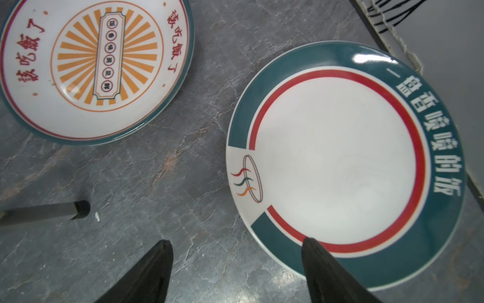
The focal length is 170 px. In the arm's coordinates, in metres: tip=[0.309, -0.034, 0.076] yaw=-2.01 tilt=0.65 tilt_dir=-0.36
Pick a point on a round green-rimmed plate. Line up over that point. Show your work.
Round green-rimmed plate: at (335, 162)
Where the gripper would land: (239, 220)
Gap right in the image: about 0.093 m
Gap up in the image: about 0.051 m
Image right, in the arm's axes = (cos(yaw), sin(yaw)) = (cos(-2.01), sin(-2.01)) = (-0.425, -0.905)
Image up, in the arm's axes = (-sin(yaw), cos(yaw)) = (0.905, -0.425)
Move = gap right * image right + gap up * image up = 0.093 * (-0.425, -0.905) + 0.051 * (0.905, -0.425) = (0.007, -0.106) m
New position = tip + move = (0.309, -0.034) + (0.007, -0.106) = (0.316, -0.140) m
Length of the move = sqrt(0.007^2 + (-0.106)^2) = 0.106 m
Lined up already (within 0.02 m)? 0.106 >= 0.02, so no
